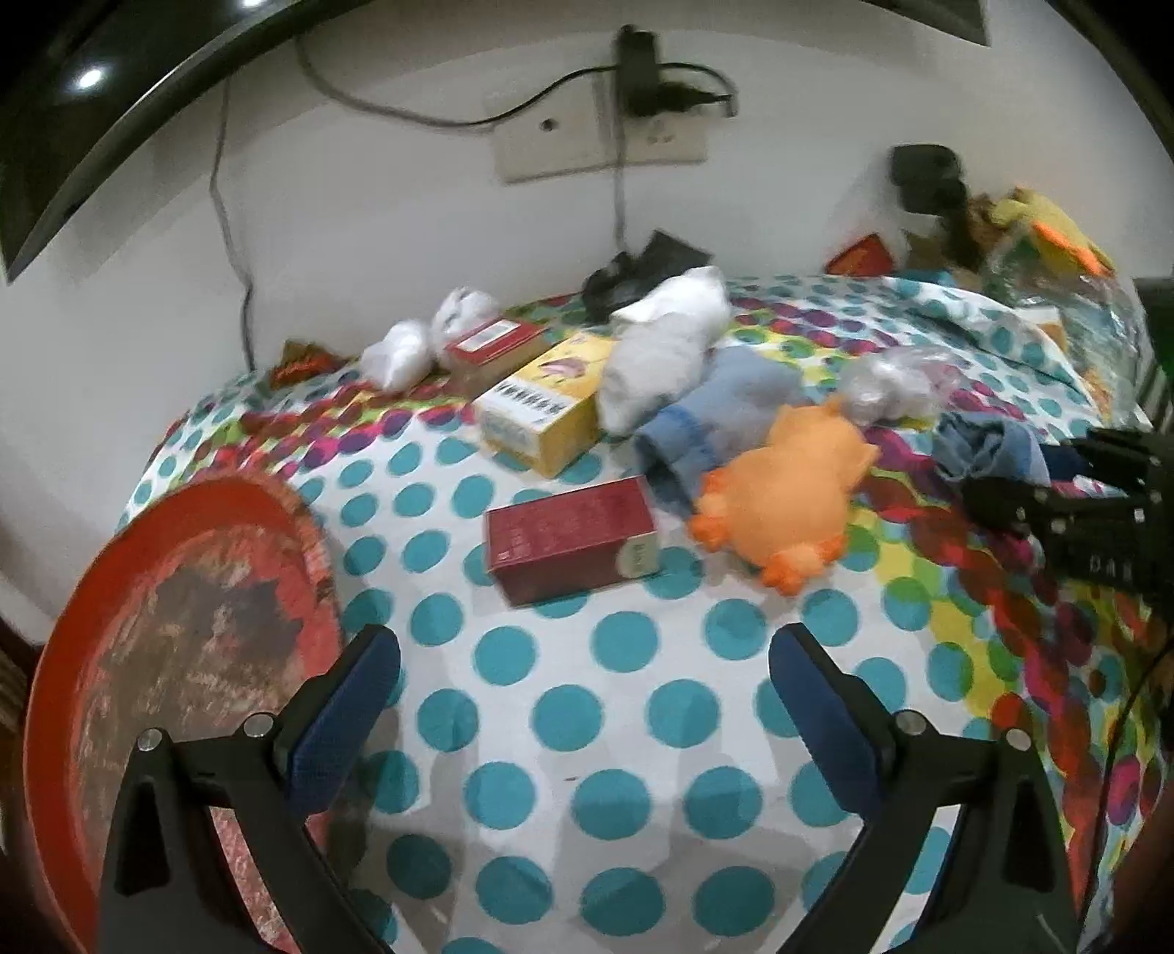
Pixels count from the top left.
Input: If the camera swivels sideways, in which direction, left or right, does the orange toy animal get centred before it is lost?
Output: right
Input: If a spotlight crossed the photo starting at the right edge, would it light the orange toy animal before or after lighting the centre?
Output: before
